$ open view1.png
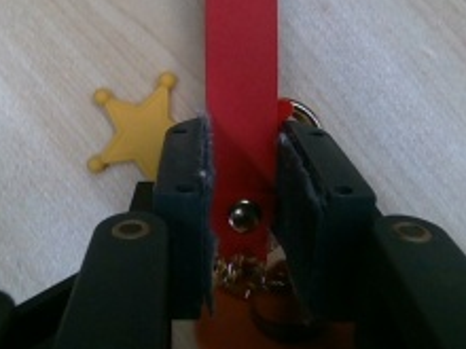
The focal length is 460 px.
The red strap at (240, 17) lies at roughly 0.09 m from the camera.
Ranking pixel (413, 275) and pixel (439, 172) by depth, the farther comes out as pixel (439, 172).
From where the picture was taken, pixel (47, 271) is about 0.11 m away.
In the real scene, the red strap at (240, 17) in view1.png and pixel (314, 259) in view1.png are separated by 0.05 m, point to point.
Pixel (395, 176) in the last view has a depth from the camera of 0.12 m.
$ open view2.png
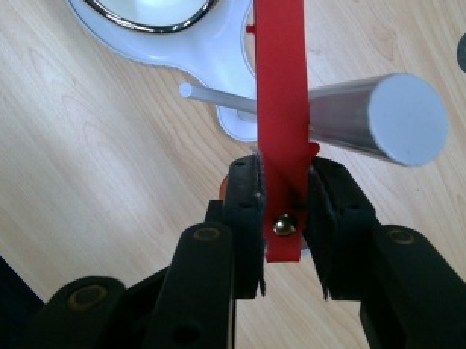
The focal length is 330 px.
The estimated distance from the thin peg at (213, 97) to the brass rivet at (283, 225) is 0.09 m.
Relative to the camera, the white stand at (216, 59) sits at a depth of 0.30 m.
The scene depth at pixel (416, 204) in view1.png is 0.12 m.
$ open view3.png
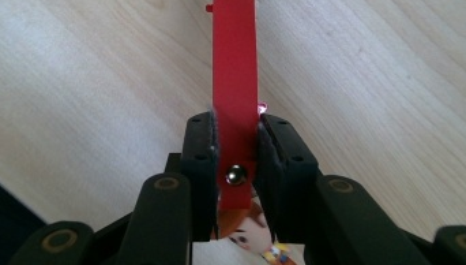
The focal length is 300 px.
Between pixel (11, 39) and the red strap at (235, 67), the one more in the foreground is the red strap at (235, 67).
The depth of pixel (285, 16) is 0.16 m.
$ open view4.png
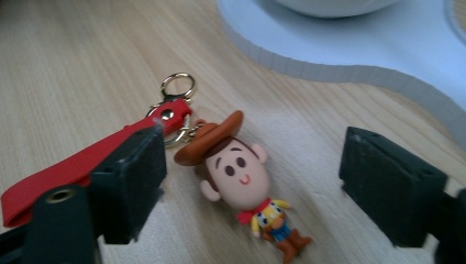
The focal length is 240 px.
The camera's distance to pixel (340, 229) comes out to 0.11 m.
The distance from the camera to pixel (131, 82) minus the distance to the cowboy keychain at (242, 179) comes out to 0.06 m.
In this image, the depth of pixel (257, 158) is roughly 0.10 m.
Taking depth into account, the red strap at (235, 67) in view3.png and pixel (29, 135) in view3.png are 0.13 m apart.
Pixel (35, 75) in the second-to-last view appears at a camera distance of 0.15 m.
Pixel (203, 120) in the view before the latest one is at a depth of 0.10 m.
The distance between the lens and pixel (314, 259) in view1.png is 0.08 m.
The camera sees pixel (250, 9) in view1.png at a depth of 0.09 m.
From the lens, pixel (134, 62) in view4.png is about 0.18 m away.
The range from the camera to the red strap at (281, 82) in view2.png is 0.10 m.
